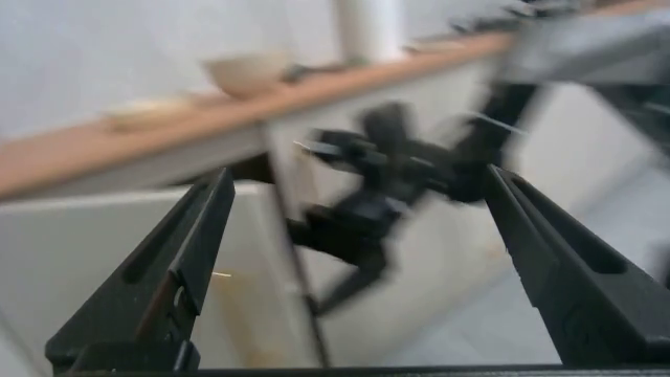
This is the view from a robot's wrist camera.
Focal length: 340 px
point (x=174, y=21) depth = 94.0 cm
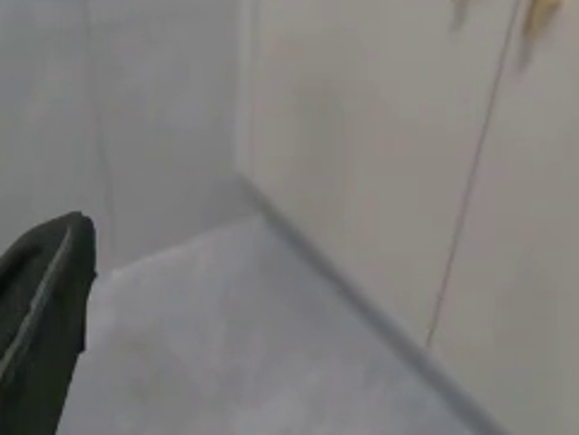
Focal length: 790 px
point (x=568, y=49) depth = 62.9 cm
